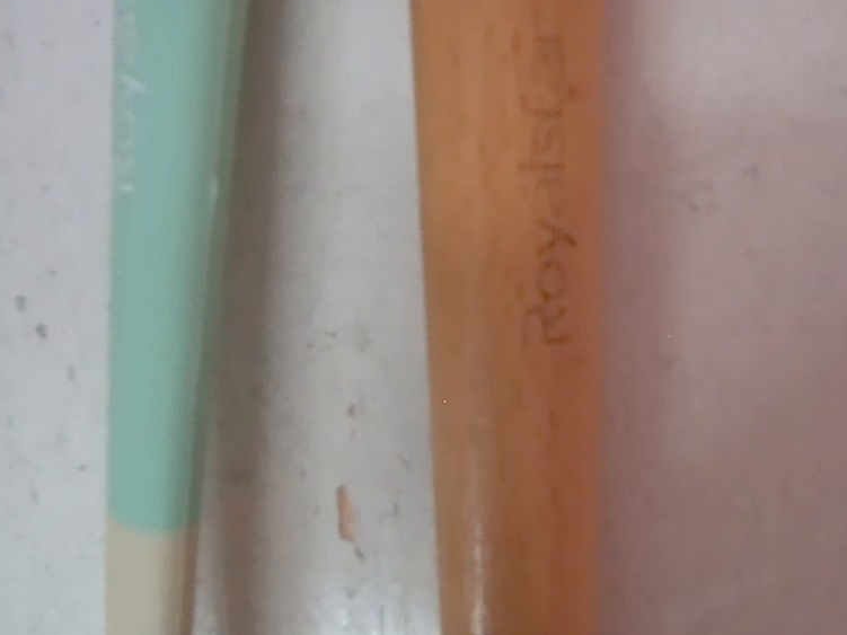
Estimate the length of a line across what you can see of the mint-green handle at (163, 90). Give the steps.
True span ≈ 1.4 cm
Opposite edges: (114, 88), (237, 95)
Span in the image = √((237 - 114)² + (95 - 88)²) = 123 px
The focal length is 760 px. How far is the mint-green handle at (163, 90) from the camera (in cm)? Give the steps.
Distance from the camera = focal length × true span / span in the image = 760 × 1.4 / 123 = 8.7 cm
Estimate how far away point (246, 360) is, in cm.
10.7
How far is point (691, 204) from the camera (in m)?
0.093
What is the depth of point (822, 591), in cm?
9.3
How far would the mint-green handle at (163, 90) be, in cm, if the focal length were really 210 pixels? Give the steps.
Distance from the camera = focal length × true span / span in the image = 210 × 1.4 / 123 = 2.4 cm
